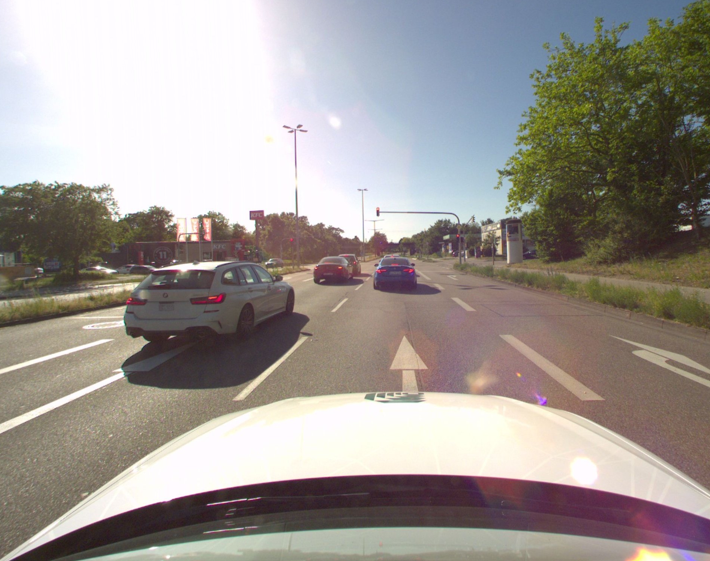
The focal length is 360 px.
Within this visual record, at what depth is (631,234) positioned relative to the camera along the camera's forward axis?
16384 mm

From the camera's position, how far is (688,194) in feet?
54.6

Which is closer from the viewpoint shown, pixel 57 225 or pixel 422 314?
pixel 422 314

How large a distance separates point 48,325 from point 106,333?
2541 mm

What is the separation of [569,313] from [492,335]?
350 centimetres

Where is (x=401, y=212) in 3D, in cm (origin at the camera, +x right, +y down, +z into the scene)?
(470, -661, 3483)

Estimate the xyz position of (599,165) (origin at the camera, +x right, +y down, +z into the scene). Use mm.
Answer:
(15750, -7243, 21419)

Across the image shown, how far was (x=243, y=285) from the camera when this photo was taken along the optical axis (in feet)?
23.4

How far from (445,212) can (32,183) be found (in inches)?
1362

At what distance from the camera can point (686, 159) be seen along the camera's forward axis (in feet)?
56.3

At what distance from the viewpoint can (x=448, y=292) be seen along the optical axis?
46.4ft

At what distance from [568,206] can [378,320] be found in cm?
1964

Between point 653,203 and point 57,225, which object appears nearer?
point 653,203

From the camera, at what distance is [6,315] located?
9.65 m

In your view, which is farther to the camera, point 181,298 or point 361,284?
point 361,284

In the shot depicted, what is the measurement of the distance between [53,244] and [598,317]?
37.4 m

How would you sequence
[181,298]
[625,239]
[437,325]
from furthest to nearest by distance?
1. [625,239]
2. [437,325]
3. [181,298]

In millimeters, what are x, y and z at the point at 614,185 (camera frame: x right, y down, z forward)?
(14915, -5368, 19141)

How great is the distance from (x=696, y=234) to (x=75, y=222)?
4245cm

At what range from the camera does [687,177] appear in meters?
16.8

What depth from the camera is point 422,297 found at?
12.8 metres

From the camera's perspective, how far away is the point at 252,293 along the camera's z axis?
7.34 m

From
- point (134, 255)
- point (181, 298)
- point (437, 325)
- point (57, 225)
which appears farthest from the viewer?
point (134, 255)
